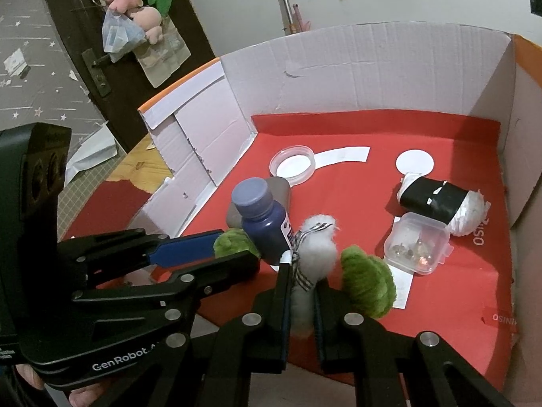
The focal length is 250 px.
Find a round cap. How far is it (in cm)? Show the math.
Position in the image: (251, 196)
Opposite edges: (243, 180), (261, 216)
Apparent size = sqrt((261 - 243)^2 + (216 - 180)^2) = 40 px
True size: about 2.2 cm
Distance from the camera = focal length * true size / apparent size = 250 * 2.2 / 40 = 13.8 cm
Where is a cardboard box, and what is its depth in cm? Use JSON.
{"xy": [395, 89], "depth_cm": 17.9}
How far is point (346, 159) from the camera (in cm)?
21.2
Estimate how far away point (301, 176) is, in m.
0.206
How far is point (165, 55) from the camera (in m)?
0.969
